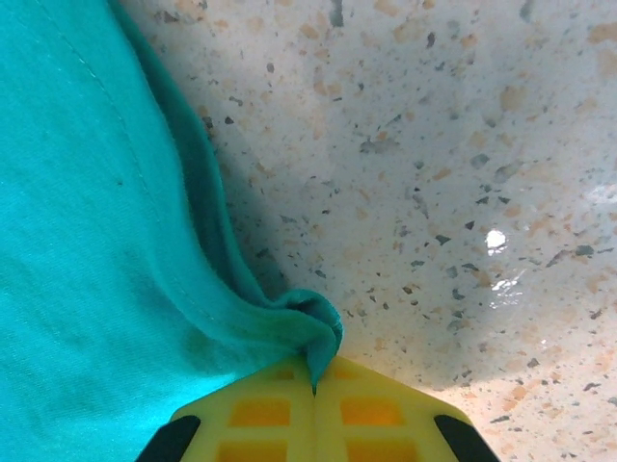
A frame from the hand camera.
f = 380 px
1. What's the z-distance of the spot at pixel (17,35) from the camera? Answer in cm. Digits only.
7.1
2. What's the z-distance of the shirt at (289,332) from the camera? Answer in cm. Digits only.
8.4
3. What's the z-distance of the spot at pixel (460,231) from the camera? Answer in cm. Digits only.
7.4
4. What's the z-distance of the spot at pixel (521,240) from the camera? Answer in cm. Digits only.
7.3
